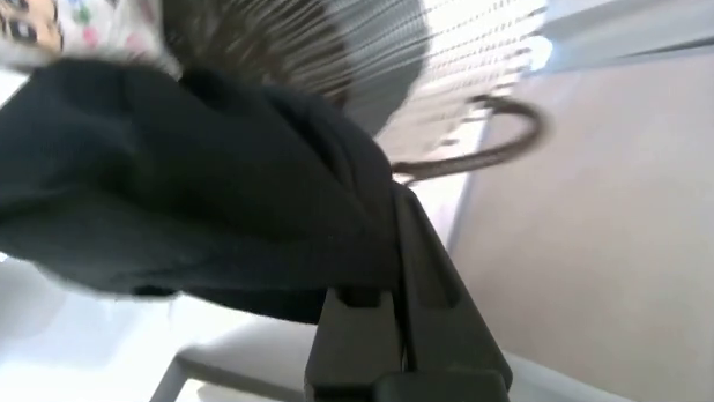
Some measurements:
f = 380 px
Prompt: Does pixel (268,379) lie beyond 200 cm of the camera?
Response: No

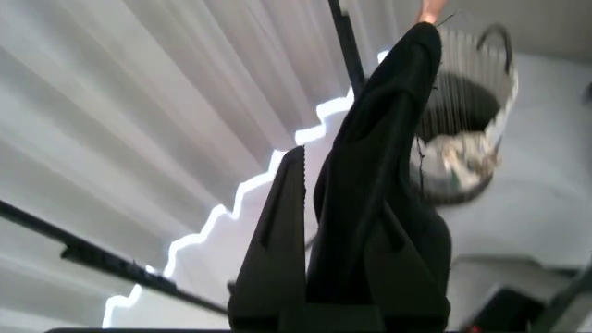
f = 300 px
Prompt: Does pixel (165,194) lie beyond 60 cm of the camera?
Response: Yes

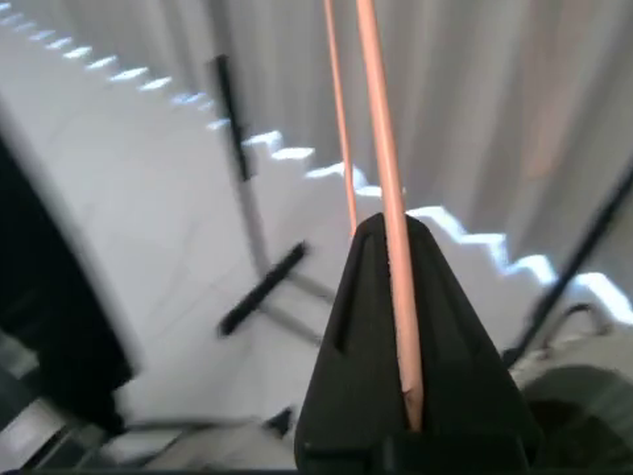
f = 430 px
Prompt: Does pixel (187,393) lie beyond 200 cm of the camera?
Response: No

